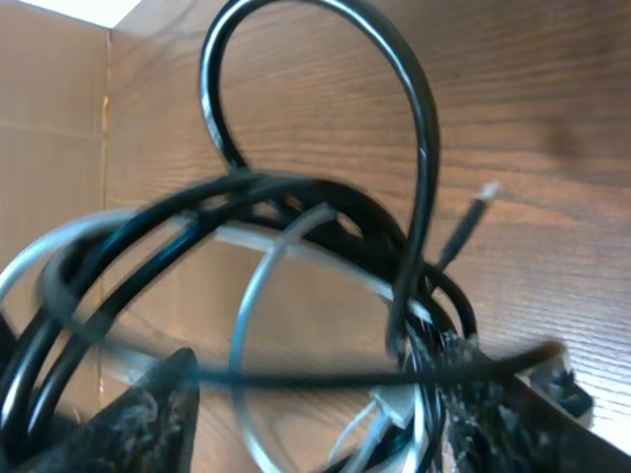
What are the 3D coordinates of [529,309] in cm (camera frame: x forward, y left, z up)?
(24.7, -12.3, -4.2)

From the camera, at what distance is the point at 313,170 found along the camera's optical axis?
1.268ft

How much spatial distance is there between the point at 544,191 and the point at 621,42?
3.17 inches

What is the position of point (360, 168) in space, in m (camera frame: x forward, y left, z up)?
(0.344, -0.036, 0.054)

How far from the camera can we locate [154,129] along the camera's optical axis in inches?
26.03

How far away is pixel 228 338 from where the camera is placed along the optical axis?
0.497 m

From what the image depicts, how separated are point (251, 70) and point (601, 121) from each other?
0.346 metres

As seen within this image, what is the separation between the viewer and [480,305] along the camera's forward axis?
0.269 m

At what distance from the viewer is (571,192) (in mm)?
231

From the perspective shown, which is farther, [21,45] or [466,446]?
[21,45]

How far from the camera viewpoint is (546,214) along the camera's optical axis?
0.788ft

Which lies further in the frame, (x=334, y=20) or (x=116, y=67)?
(x=116, y=67)

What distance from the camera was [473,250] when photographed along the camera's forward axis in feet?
0.892

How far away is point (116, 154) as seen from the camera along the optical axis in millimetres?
798

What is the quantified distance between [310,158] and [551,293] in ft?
0.743

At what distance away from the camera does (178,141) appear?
596 mm

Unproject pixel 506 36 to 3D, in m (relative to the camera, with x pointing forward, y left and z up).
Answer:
(0.257, -0.115, 0.121)

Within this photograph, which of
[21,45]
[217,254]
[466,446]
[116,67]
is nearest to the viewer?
[466,446]

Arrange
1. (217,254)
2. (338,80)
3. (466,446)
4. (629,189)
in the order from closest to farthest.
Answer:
(466,446) → (629,189) → (338,80) → (217,254)

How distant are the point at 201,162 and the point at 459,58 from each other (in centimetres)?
35.9

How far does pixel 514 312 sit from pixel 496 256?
0.034 meters

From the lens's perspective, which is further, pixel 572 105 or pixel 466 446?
pixel 572 105

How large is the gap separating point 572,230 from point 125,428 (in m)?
0.239
